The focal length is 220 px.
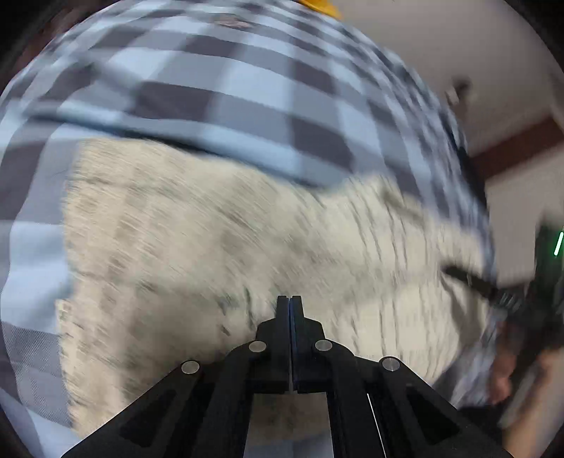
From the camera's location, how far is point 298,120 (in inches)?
7.93

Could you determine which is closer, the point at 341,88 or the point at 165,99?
the point at 165,99

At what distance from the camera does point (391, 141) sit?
0.289 meters

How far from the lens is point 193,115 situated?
145 mm

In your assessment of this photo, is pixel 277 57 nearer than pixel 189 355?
No

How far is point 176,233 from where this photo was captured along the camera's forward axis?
0.125m

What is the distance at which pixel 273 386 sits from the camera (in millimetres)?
66

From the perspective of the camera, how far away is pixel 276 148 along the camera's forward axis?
0.571 feet

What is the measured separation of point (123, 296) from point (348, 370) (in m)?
0.125

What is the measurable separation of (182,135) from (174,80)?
3.26 inches

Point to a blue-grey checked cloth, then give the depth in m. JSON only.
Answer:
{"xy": [225, 81], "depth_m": 0.176}

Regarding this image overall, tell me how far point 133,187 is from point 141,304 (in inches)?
3.00

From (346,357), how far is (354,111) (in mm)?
314

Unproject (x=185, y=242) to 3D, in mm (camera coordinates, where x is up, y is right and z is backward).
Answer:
(1, -63, -127)

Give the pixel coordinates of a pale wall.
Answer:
(458, 42)

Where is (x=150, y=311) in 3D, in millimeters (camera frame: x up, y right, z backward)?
(-40, -81, -106)

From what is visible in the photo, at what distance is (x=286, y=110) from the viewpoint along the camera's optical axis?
19.8 cm

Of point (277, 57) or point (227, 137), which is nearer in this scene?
point (227, 137)

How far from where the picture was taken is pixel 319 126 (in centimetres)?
21.4
